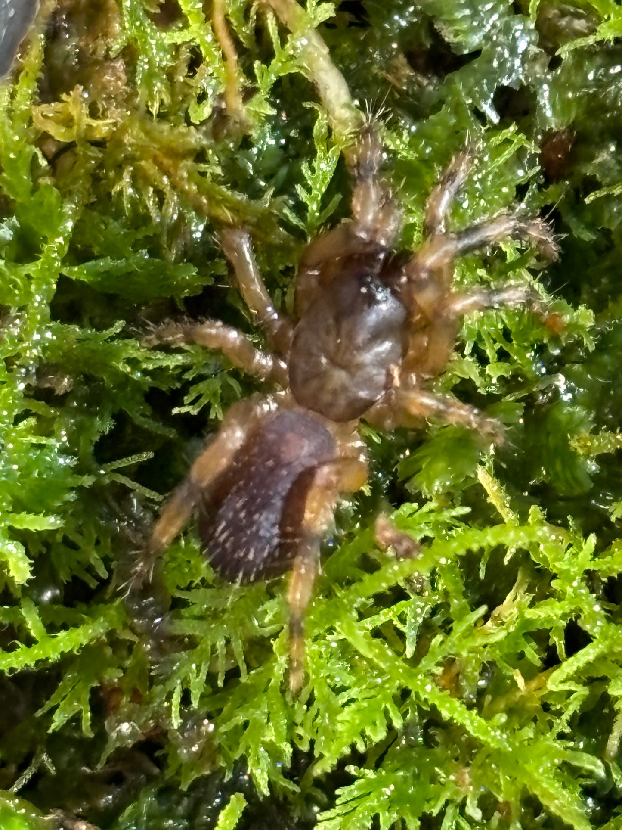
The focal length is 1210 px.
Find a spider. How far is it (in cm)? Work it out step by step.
Location: (331, 381)
Edge pixels: (223, 576), (463, 153)
Apparent size = √((463 − 223)² + (576 − 153)²) = 486 px
Physical size ≈ 1.8 cm
Depth = focal length × physical size ÷ apparent size = 1210 × 1.8 ÷ 486 = 4.5 cm
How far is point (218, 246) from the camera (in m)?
0.04
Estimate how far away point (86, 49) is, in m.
0.04
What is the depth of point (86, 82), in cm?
4.3
